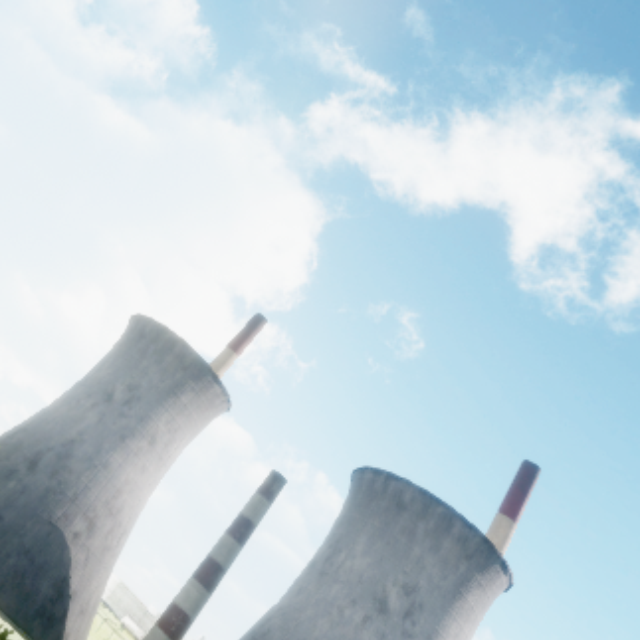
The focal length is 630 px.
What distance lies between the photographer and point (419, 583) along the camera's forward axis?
88.1m

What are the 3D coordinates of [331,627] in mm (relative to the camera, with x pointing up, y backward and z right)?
(-34861, -84624, 435)

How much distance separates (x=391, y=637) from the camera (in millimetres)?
84589

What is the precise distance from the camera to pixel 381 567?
291 feet

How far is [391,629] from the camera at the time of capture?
3345 inches

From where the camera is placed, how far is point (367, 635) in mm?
84087

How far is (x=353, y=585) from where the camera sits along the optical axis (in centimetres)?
8769

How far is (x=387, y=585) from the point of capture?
3441 inches

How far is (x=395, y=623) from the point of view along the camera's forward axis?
85.4 metres

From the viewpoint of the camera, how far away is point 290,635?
84811mm
